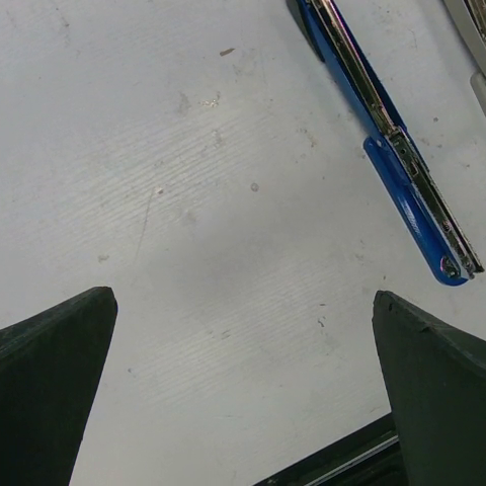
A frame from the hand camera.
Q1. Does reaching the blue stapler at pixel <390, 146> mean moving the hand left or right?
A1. Right.

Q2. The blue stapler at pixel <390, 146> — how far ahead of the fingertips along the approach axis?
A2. Around 20.2 cm to go.

